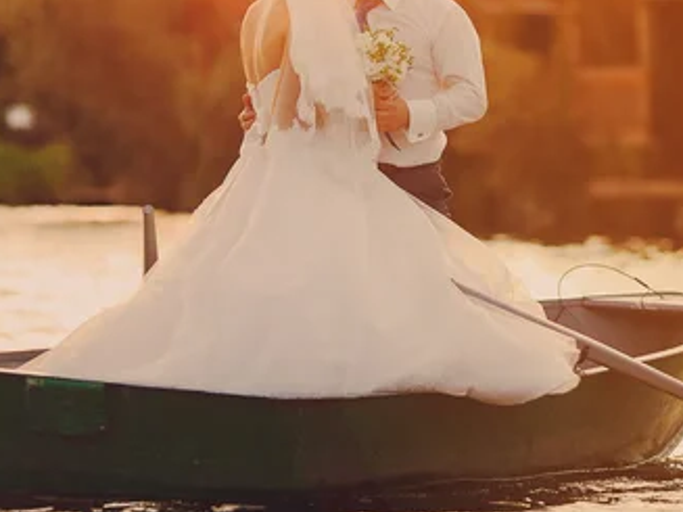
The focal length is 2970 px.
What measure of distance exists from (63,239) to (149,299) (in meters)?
29.5

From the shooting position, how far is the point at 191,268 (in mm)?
11540

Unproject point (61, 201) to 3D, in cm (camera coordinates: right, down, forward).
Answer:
(-571, -111, 6071)

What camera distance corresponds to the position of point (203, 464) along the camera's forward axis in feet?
36.7

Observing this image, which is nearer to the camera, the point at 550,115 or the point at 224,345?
the point at 224,345

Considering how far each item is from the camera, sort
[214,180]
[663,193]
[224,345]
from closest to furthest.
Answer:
[224,345] → [663,193] → [214,180]

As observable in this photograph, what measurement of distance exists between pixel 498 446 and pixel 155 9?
49636 millimetres

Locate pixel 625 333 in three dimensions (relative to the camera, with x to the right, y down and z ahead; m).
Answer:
(1.47, 0.40, 15.33)

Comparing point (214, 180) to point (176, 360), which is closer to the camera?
point (176, 360)

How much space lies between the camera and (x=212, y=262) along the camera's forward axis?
11.5 meters

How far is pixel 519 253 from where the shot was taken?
35.0m

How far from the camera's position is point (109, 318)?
11.7 m

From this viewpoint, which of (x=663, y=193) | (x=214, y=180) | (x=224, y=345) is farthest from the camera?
(x=214, y=180)

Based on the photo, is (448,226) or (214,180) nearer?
(448,226)

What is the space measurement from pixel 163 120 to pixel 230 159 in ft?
28.1

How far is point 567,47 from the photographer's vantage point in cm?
4752

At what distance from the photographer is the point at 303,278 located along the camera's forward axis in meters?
11.3

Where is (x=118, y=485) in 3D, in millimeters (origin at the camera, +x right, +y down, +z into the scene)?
(-856, 880, 11405)

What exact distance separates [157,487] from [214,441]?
0.37m

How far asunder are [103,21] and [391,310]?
5068 centimetres

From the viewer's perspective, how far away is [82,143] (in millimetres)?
62876

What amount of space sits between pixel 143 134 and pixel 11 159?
3.02m

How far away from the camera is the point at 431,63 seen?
40.6 ft
